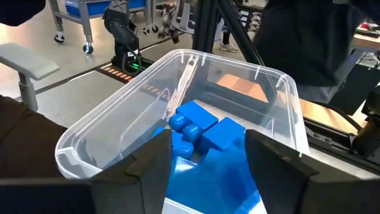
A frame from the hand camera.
Input: Where along the depth axis is pixel (10, 38), counting from the camera? [centimeters] Return JSON.
Output: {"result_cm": 259}
Input: From where this photo was taken, how far away is pixel (106, 80)? [centimeters] Return JSON.
Output: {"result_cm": 199}
Input: Which has the larger depth value, pixel (51, 50) or pixel (77, 32)? Return JSON.
Output: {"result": "pixel (77, 32)"}
Input: Camera-to-pixel (286, 184) range? [centimeters] Return JSON.
Output: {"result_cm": 7}
Input: How far is it from pixel (246, 112) over to pixel (10, 38)? [centimeters] Return JSON.
Output: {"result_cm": 352}
Input: What's the distance from my viewpoint to pixel (170, 125)? [centimeters] Return JSON.
Output: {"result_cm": 31}
